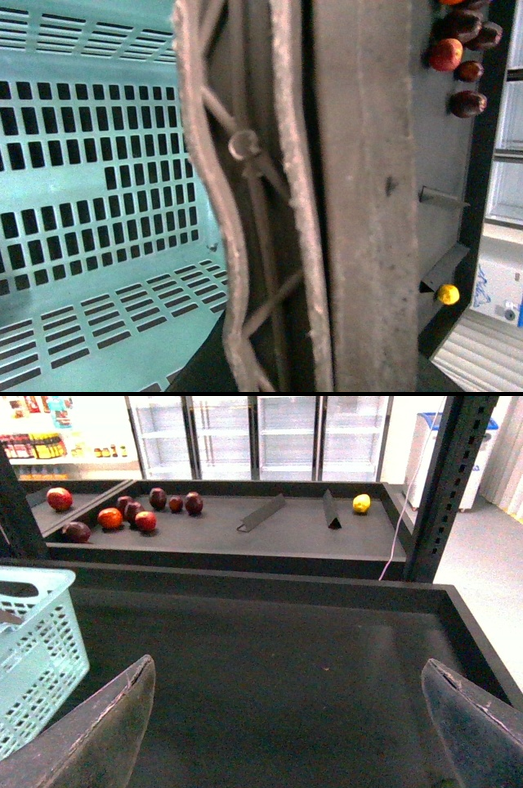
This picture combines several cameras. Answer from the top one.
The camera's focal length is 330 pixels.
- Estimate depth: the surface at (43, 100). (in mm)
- 257 mm
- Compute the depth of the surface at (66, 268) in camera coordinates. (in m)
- 0.292 m
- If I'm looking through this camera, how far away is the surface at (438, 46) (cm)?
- 79.6 cm
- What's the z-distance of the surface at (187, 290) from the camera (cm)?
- 30.9 cm
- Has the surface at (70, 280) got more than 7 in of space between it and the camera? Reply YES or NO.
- YES
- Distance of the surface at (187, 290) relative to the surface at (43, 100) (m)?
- 0.202 m
